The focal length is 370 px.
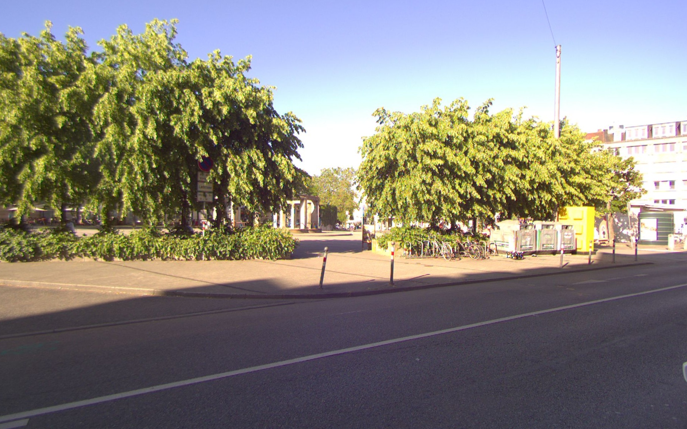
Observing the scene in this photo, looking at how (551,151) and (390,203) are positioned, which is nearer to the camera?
(390,203)

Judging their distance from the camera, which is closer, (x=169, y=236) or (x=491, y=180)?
(x=169, y=236)

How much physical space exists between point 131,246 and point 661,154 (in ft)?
271

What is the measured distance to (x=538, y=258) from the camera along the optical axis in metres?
15.3

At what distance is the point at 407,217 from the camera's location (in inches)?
661

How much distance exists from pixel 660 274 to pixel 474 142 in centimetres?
834

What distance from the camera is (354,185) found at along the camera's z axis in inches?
738

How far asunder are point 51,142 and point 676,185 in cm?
8463

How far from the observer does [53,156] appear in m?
11.8

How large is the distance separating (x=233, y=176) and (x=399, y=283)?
659 cm

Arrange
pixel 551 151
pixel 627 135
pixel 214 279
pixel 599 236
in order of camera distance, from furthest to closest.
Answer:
pixel 627 135
pixel 599 236
pixel 551 151
pixel 214 279

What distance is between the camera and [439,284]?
950 centimetres

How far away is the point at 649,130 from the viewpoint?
221ft

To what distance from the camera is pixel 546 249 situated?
18265mm

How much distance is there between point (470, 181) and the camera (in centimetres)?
1720

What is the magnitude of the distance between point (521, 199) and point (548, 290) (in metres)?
12.2

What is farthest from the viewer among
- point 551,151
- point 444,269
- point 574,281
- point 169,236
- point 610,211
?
point 610,211

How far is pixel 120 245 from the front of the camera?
41.3ft

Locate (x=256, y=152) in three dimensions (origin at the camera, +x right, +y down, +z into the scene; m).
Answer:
(-3.15, -2.15, 13.38)

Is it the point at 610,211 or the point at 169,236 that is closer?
the point at 169,236

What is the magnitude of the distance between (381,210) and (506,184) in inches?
242

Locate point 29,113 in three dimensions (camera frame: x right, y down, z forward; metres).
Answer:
(-9.19, -2.85, 10.82)

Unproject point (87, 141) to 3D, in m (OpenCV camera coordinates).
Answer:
(-8.28, -2.28, 11.97)
